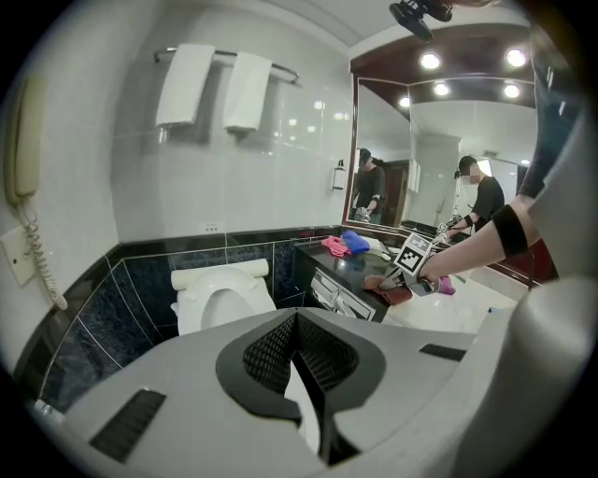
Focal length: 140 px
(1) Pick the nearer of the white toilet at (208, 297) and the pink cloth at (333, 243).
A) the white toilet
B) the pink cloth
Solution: A) the white toilet
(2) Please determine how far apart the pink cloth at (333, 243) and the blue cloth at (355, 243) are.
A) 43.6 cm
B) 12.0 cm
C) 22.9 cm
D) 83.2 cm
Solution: B) 12.0 cm
